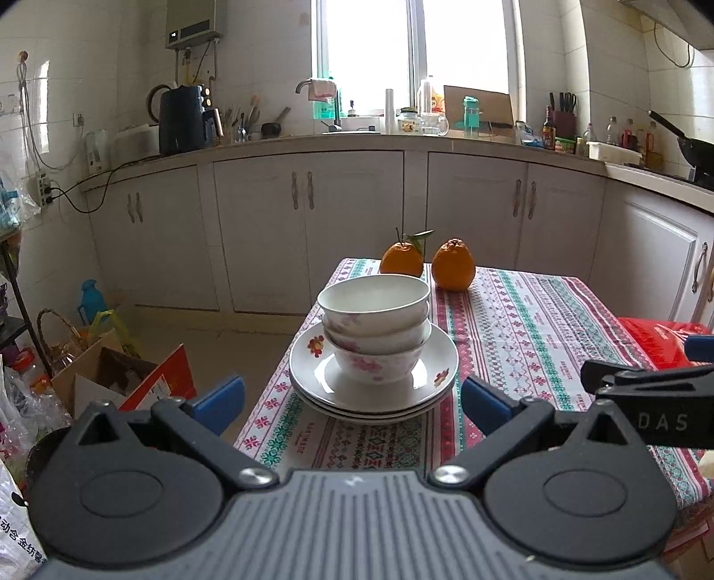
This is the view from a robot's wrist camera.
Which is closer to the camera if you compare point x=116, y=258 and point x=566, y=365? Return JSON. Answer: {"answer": "point x=566, y=365"}
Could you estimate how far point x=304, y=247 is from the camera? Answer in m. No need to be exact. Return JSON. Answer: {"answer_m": 1.3}
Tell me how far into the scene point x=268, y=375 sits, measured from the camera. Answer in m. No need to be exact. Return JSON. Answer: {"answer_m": 1.2}
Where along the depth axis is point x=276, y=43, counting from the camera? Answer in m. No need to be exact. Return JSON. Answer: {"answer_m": 1.3}
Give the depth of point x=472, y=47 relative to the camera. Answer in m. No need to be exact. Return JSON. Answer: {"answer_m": 1.3}
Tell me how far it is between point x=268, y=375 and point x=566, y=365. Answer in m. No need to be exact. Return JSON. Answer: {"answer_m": 1.1}
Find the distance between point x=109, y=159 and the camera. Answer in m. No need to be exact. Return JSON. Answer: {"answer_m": 1.3}
